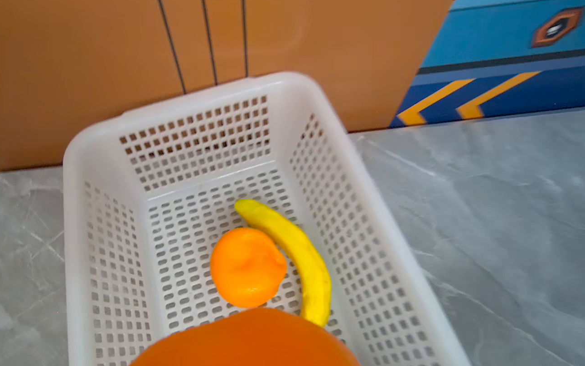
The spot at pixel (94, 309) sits 8.7 inches from the camera.
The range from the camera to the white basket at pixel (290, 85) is 13.3 inches.
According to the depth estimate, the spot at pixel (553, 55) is 16.9 inches from the camera.
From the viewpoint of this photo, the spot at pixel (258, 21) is 11.9 inches away.
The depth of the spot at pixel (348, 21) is 12.8 inches.
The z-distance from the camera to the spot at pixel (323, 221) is 13.4 inches.
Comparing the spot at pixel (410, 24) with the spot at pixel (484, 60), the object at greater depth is the spot at pixel (484, 60).
